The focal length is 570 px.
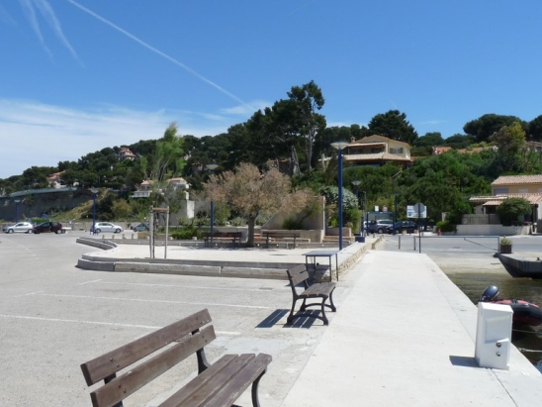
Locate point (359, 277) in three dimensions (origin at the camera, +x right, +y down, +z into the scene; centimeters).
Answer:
(235, 197, 1537)

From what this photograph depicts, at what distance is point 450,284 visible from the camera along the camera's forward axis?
49.3 feet

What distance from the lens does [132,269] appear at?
16.8 m

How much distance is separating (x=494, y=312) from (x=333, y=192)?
28.2m

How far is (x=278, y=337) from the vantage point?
810 centimetres

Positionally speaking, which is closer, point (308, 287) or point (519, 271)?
point (308, 287)

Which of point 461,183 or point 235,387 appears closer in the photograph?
point 235,387

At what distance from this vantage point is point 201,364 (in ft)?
16.8

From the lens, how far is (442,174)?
7082 centimetres

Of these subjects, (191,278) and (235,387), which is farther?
(191,278)

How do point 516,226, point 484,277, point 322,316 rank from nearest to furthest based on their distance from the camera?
point 322,316 → point 484,277 → point 516,226

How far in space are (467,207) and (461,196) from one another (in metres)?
5.94

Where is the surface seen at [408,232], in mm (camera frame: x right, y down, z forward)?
(12420, 2569, 52257)

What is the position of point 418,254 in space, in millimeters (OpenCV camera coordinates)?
(6355, 2207, 25011)

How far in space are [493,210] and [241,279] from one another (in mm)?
48501

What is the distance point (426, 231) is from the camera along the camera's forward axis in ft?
182

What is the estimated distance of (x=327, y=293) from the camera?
9.36 metres

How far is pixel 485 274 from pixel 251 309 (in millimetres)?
15057

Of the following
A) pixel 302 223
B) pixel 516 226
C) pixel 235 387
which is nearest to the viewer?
pixel 235 387

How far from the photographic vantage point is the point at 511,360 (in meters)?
7.20

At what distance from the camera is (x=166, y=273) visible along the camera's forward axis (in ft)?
53.6

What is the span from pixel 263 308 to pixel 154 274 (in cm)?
638

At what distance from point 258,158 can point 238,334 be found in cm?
5881
